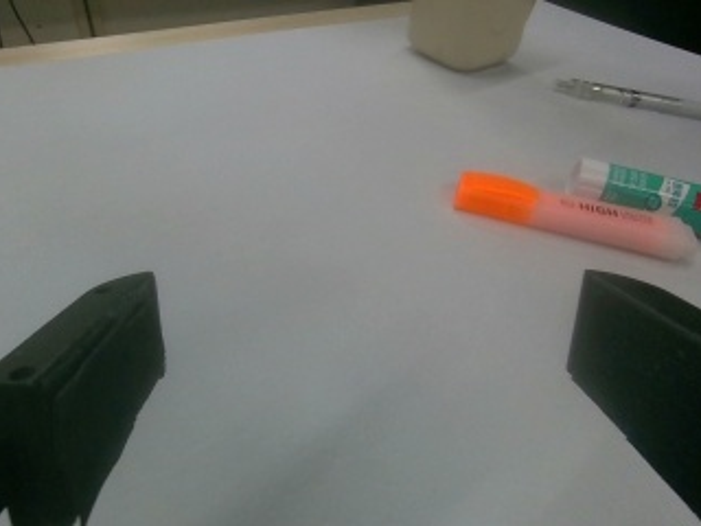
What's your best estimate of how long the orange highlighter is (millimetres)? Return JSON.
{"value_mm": 119}
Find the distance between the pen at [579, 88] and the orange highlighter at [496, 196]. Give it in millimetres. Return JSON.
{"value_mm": 213}
